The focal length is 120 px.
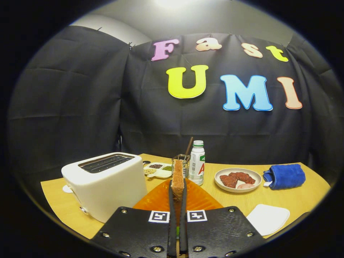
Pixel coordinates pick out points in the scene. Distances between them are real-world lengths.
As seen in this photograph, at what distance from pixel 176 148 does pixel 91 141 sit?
25.38 inches

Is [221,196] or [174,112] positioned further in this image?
[174,112]

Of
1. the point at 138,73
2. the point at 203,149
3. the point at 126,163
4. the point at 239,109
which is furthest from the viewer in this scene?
the point at 138,73

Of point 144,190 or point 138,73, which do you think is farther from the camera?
point 138,73

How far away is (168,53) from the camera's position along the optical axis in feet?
2.660

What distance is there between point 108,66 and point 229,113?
1054 millimetres

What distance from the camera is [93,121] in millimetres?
718

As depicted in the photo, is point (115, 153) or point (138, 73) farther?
point (138, 73)

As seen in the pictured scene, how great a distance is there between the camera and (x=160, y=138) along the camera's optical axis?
0.814 meters

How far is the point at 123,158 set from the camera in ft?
0.976

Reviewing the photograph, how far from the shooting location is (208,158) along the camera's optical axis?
694 millimetres

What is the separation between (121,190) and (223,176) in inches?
15.66

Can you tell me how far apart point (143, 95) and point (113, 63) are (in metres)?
0.508

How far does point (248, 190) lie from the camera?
0.262m

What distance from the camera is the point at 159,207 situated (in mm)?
74

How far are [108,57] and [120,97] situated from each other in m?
0.481

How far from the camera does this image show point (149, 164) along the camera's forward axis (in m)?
0.605

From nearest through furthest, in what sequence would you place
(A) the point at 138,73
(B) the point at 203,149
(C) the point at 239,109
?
1. (B) the point at 203,149
2. (C) the point at 239,109
3. (A) the point at 138,73

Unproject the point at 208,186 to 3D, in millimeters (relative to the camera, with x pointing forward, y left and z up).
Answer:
(382, -139, -256)

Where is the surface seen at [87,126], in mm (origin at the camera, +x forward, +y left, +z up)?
(673, 621, 22)

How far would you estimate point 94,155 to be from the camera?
2.346 feet

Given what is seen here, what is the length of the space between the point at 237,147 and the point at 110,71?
3.922ft

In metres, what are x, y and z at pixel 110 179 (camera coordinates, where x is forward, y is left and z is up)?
(0.183, 0.125, -0.114)
